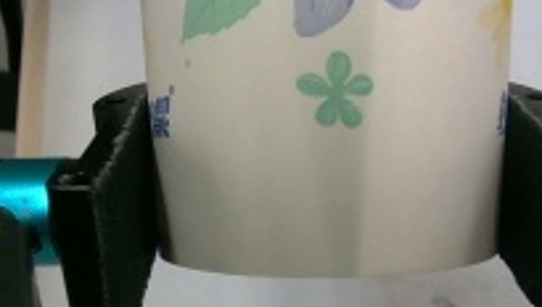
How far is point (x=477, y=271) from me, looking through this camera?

Approx. 9.3 in

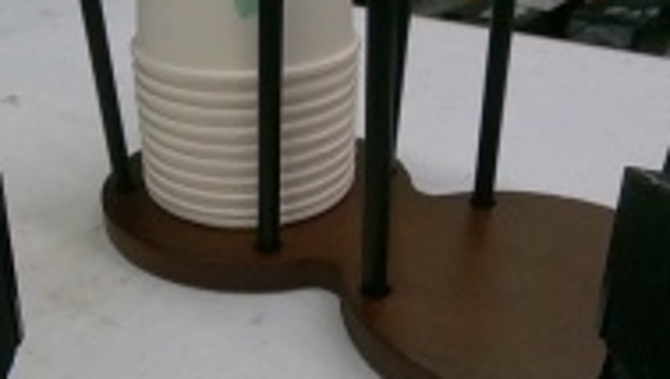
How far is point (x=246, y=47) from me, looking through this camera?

Approx. 8.6 in

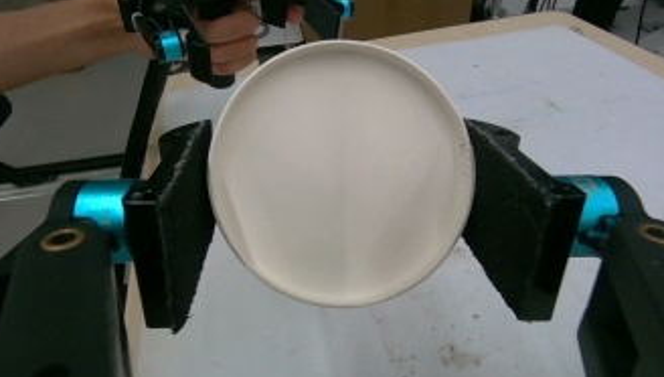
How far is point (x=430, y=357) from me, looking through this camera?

Approx. 9.6 in

